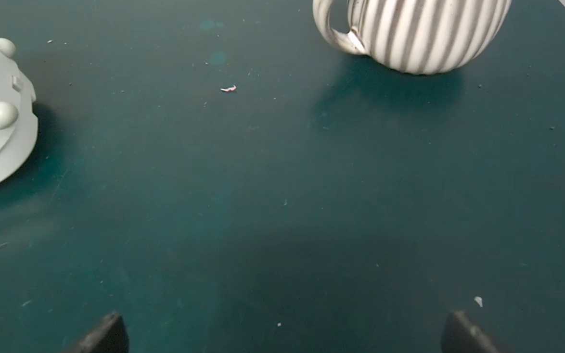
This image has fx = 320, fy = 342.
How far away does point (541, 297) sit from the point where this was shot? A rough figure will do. 7in
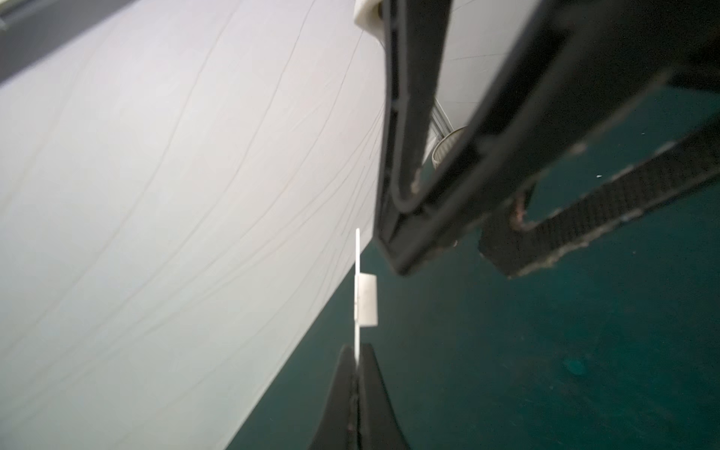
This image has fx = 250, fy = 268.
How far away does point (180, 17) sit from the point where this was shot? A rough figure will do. 16in
